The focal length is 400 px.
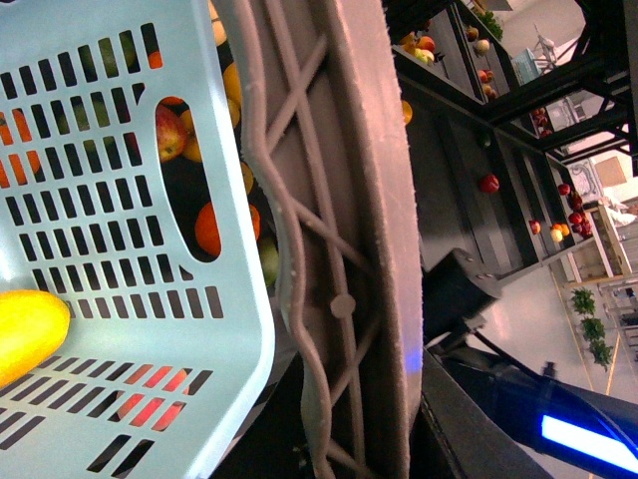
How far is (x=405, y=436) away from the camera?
0.064 metres

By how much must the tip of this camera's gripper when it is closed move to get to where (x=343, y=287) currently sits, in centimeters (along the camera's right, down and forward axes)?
(-0.5, -1.4, -3.5)

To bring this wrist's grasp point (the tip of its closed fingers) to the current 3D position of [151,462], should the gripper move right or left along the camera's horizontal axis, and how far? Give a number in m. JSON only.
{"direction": "left", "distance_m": 0.092}

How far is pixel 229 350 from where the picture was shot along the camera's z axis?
26.1 centimetres

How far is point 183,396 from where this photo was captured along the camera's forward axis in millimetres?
239

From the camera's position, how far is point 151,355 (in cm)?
27.1

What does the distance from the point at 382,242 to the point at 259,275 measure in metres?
0.205

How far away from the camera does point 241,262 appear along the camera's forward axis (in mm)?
255

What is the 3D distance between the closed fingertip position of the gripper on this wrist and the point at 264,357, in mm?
168

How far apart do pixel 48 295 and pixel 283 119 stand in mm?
290

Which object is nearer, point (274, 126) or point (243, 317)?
point (274, 126)

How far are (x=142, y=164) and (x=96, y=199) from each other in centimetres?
4.6

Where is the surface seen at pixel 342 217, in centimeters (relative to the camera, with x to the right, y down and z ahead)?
(0.4, -0.4, 6.6)

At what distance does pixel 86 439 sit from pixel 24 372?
7.8 centimetres

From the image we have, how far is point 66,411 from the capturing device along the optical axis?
23.9 cm

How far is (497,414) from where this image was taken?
1.061ft

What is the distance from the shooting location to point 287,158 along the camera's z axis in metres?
0.065

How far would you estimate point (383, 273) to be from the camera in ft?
0.213

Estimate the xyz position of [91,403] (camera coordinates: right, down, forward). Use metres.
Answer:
(-0.140, 0.099, 0.243)

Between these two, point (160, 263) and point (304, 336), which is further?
point (160, 263)

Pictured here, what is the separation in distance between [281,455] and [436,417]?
0.089 ft

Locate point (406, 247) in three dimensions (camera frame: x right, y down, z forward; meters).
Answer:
(0.015, 0.001, 0.068)

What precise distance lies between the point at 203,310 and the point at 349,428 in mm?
224

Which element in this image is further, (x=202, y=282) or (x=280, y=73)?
(x=202, y=282)

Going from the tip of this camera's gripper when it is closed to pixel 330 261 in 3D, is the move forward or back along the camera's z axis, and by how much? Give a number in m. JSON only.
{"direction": "back", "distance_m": 0.035}
